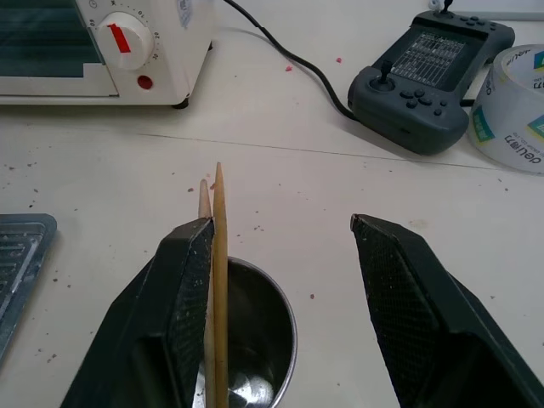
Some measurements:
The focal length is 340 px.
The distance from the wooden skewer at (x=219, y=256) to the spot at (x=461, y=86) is 27 cm.
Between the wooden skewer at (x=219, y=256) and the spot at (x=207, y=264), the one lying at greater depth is the wooden skewer at (x=219, y=256).
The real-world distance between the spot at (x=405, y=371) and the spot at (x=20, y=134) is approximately 39 cm.
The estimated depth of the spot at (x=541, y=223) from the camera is 23 cm.
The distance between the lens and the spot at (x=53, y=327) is 20 cm.
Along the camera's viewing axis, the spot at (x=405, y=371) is 7 cm out.
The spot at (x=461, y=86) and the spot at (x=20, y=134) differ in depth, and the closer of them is the spot at (x=461, y=86).
